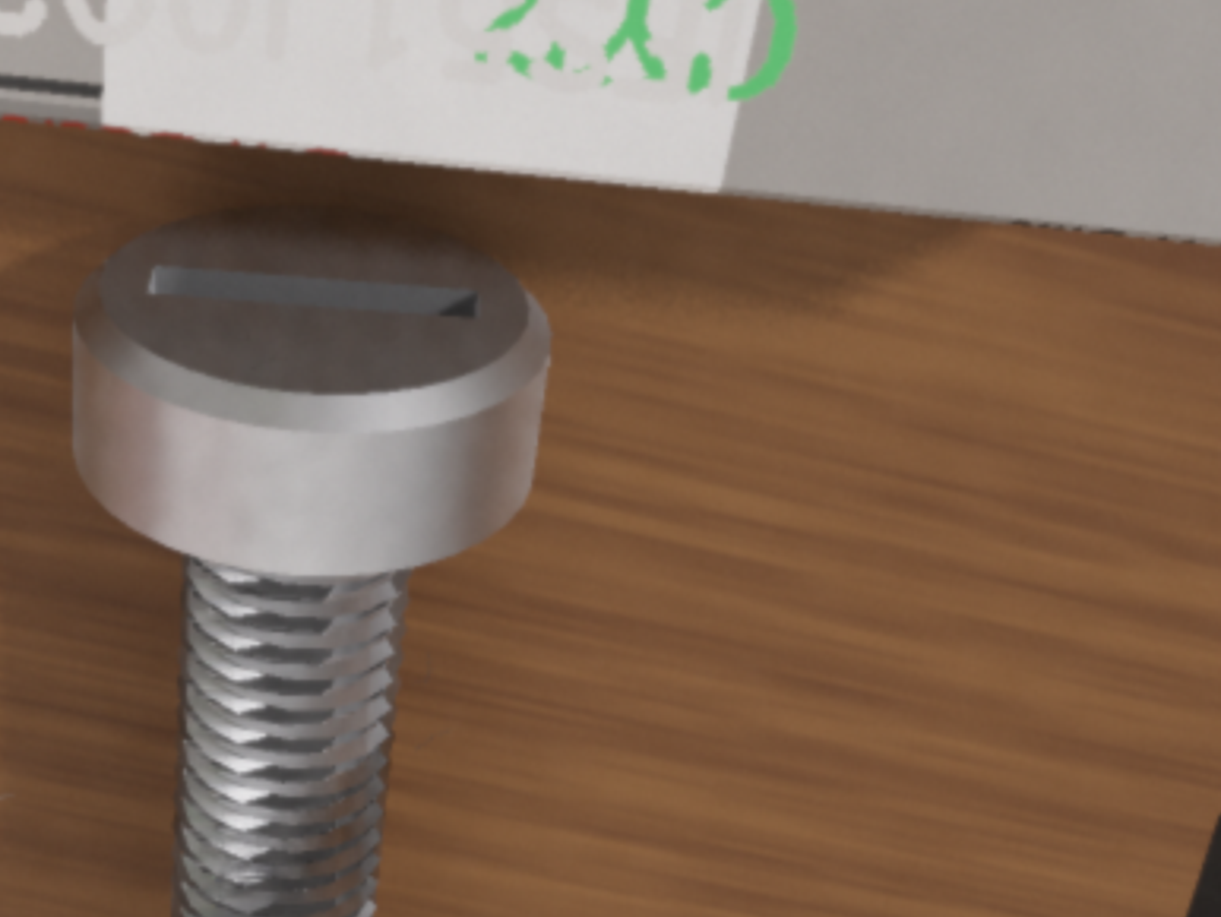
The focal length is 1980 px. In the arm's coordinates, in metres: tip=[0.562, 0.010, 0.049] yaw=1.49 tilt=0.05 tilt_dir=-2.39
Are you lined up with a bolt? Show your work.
Bolt: at (295, 463)
Going straight down, the gripper lands at: (477, 358)
Error right in the picture ≈ -0.014 m
Error up in the picture ≈ 0.011 m, ignoring height (the point only appears below the landing spot because of the viewpoint)
Picture right, in the arm's axes = (cos(yaw), sin(yaw)) = (cos(1.49), sin(1.49)) = (0.081, 0.997)
Picture up, in the arm's axes = (-sin(yaw), cos(yaw)) = (-0.997, 0.081)
Move = error right × picture right + error up × picture up = -0.014 × (0.081, 0.997) + 0.011 × (-0.997, 0.081) = (-0.012, -0.013) m
New position = tip + move = (0.562, 0.010) + (-0.012, -0.013) = (0.550, -0.003) m
Distance to move = √((-0.012)² + (-0.013)²) = 0.018 m
Lined up (within 0.02 m)? 0.018 < 0.02, so yes
